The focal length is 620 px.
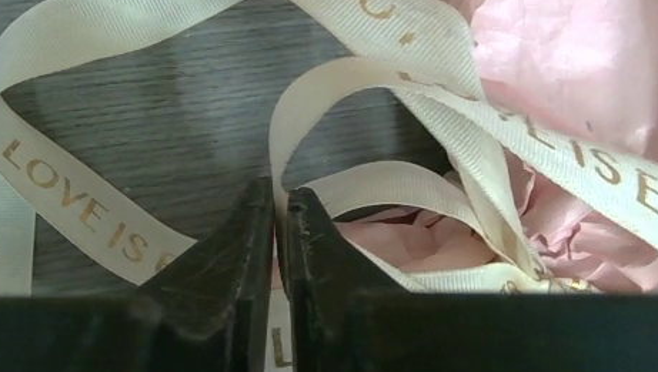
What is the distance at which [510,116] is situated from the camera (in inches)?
5.37

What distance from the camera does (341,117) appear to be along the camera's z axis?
205mm

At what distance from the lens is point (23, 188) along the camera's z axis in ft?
0.53

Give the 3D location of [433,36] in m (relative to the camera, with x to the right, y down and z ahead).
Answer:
(0.022, -0.033, 0.133)

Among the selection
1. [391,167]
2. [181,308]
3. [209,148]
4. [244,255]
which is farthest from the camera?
[209,148]

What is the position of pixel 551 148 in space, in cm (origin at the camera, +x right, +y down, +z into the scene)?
(4.7, -0.8, 13.3)

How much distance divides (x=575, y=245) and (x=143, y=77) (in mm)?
135

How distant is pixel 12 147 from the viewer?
0.543ft

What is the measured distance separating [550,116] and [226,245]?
0.11 metres

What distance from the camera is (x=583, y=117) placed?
0.576ft

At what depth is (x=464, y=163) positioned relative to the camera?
0.480 feet

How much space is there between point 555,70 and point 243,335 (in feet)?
0.44

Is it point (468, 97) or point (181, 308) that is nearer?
point (181, 308)

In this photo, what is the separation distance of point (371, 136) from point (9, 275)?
0.401 ft

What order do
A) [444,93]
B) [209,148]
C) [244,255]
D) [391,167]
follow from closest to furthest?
[244,255]
[444,93]
[391,167]
[209,148]

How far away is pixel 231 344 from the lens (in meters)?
0.07

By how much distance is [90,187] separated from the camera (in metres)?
0.18

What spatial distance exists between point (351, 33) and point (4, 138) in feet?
0.34

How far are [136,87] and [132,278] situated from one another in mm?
57

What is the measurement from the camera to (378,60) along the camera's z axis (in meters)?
0.14

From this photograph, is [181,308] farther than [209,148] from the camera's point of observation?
No

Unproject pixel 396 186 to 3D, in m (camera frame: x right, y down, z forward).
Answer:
(0.018, 0.000, 0.169)

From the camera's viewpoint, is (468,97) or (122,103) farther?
(122,103)
